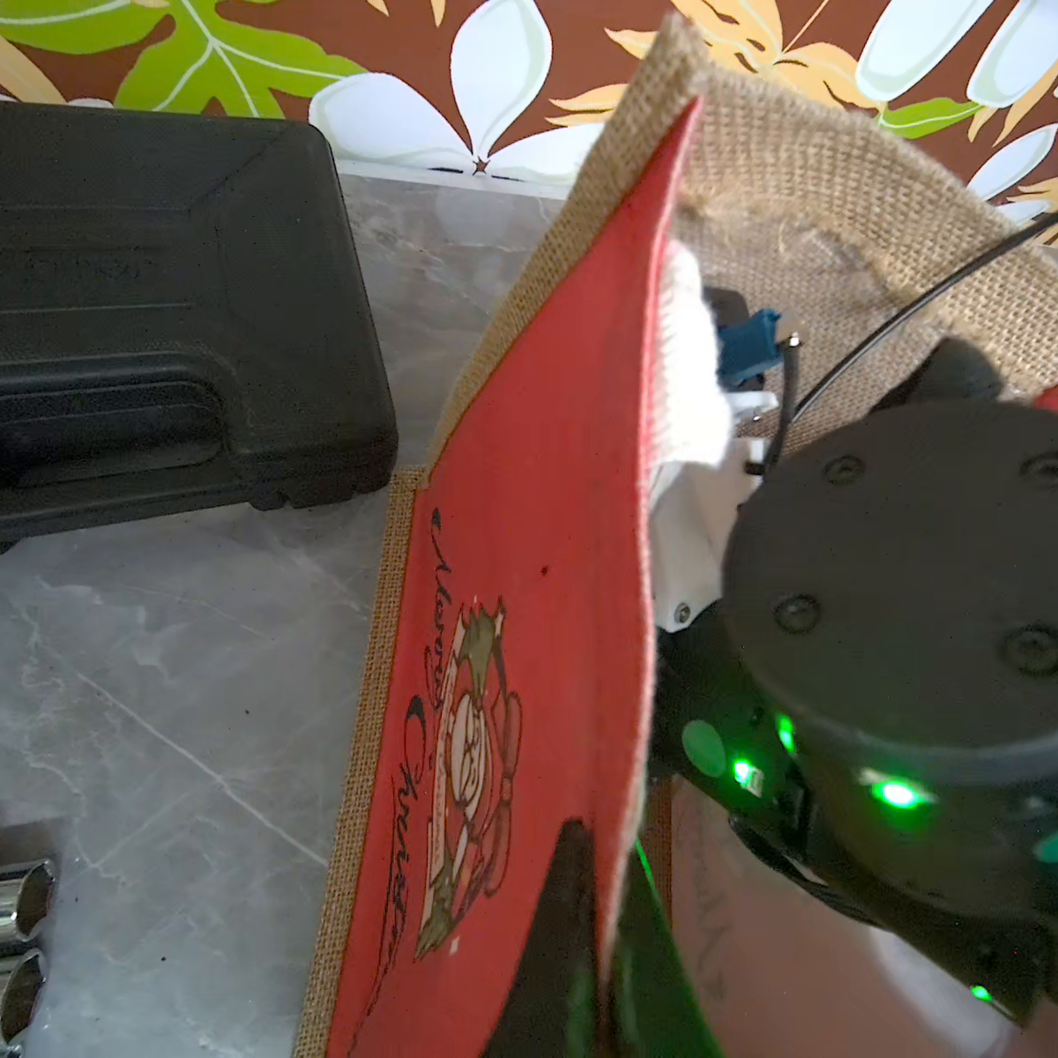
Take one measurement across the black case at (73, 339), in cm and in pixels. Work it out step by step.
True span ≈ 18.6 cm
Opposite edges: (73, 108), (73, 528)
Apparent span = 528 - 108 = 420 px
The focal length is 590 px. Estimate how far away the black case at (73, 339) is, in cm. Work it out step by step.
Depth = focal length × true span / apparent span = 590 × 18.6 / 420 = 26.1 cm
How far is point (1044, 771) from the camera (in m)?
0.068
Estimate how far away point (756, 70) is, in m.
0.435
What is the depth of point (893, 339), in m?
0.174
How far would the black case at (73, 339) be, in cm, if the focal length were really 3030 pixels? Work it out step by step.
Depth = focal length × true span / apparent span = 3030 × 18.6 / 420 = 134.2 cm
